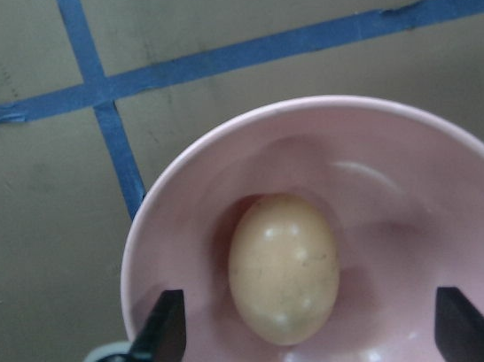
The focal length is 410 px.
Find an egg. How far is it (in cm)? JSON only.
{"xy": [282, 267], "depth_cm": 14.9}
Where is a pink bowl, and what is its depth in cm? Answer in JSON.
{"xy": [415, 186], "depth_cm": 15.5}
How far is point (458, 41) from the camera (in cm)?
15.8
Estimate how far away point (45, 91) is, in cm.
17.8
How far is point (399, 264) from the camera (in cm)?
17.1
